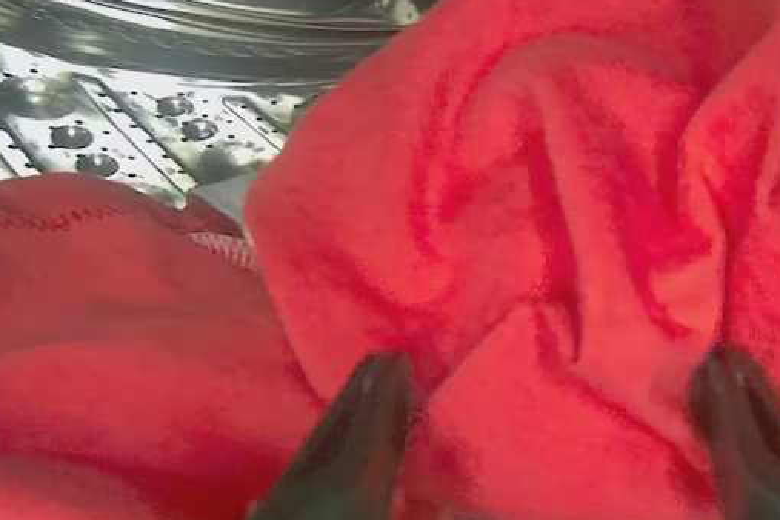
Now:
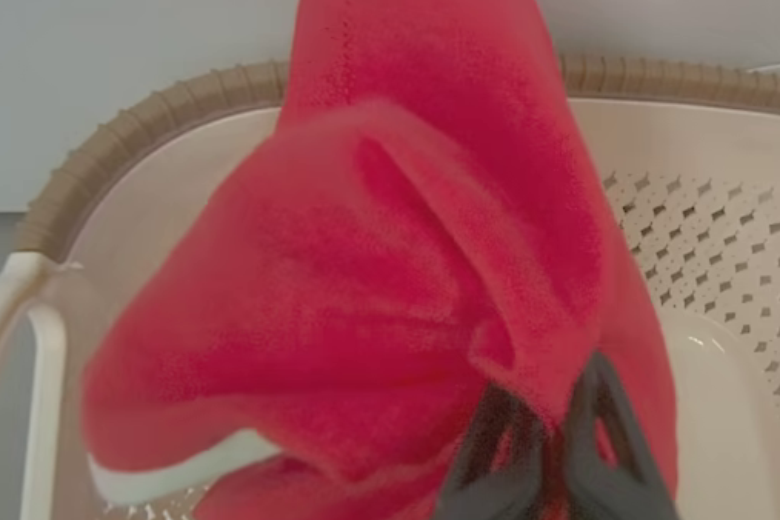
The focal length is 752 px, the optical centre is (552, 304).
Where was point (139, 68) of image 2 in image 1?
out of view
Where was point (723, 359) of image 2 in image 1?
out of view
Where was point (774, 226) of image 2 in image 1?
out of view
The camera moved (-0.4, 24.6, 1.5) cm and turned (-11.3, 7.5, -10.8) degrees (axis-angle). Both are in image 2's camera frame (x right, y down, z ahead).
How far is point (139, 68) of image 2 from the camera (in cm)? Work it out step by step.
In image 1: out of view, so can't triangulate
Depth ≈ 23.5 cm
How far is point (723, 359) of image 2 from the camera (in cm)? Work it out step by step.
In image 1: out of view, so can't triangulate
Depth ≈ 34.2 cm
